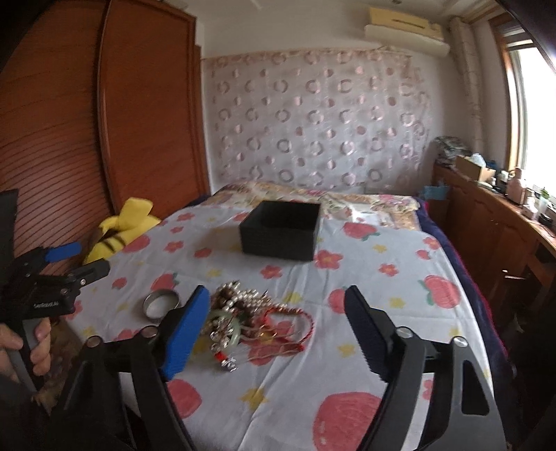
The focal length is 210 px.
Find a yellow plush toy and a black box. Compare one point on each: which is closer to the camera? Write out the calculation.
Yellow plush toy: at (114, 232), depth ≈ 65.2 cm
Black box: at (282, 221), depth ≈ 45.8 cm
Comparison: 45.8 < 65.2
Answer: black box
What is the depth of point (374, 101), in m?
1.60
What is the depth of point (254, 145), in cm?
213.1
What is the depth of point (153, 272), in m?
0.34
